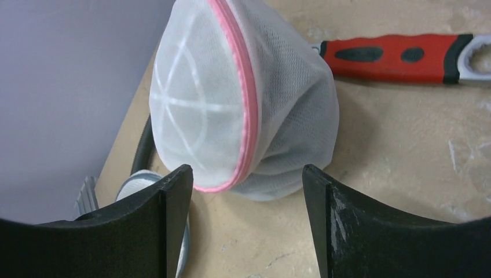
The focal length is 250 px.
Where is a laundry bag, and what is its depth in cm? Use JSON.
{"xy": [290, 116], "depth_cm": 16.5}
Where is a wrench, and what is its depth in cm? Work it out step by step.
Position in the image: (400, 58)
Edge pixels: (400, 35), (400, 82)
Span in pixels = 82 − 35 = 47 px
Real span ≈ 3.5 cm
Distance from the camera = focal length × real span ÷ span in pixels = 250 × 3.5 ÷ 47 = 18.6 cm
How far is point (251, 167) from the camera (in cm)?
16.8
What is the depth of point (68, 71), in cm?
49.1
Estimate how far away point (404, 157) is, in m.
0.180
